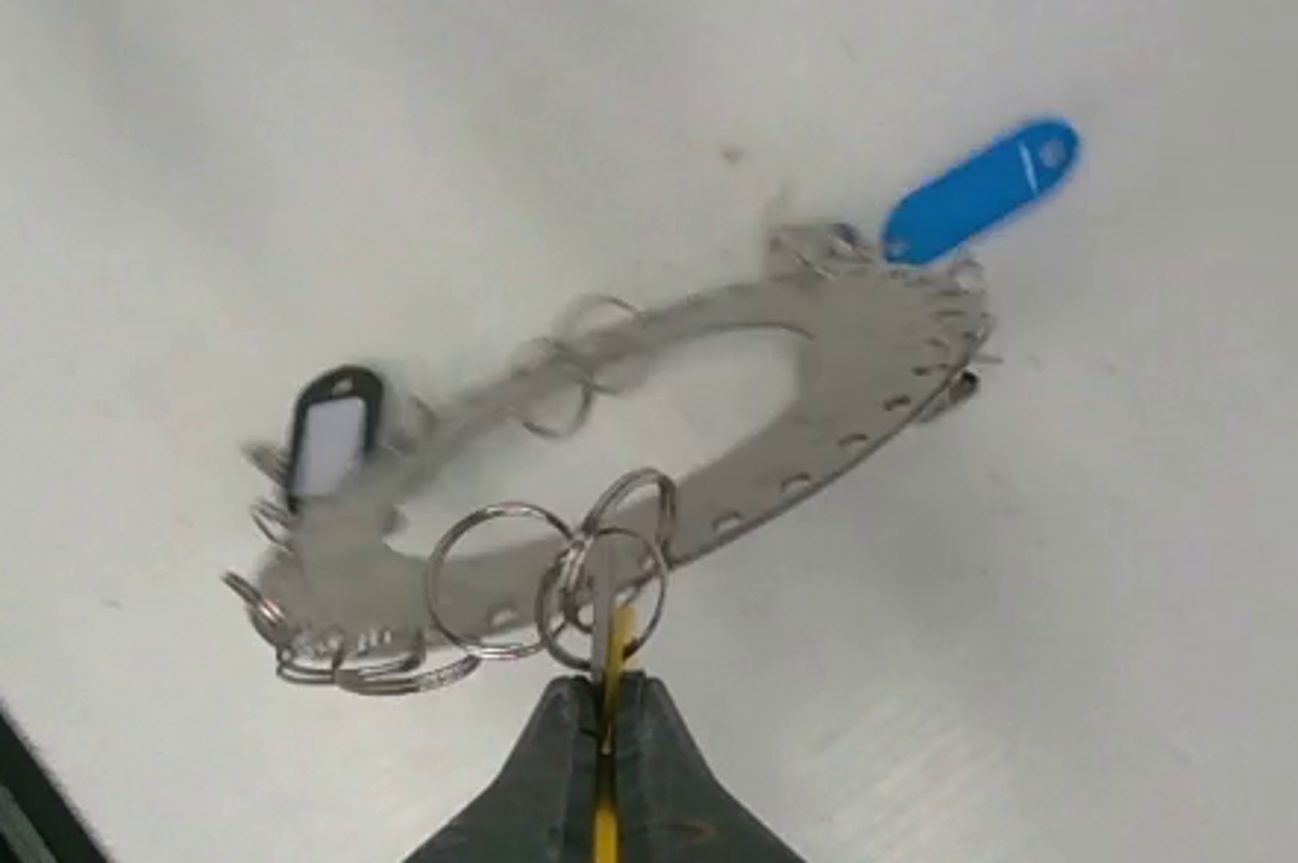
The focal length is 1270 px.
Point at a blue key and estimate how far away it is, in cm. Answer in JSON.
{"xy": [1002, 180], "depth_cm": 29.6}
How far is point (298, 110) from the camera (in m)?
0.320
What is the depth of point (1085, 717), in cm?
30.1
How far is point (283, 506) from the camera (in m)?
0.319
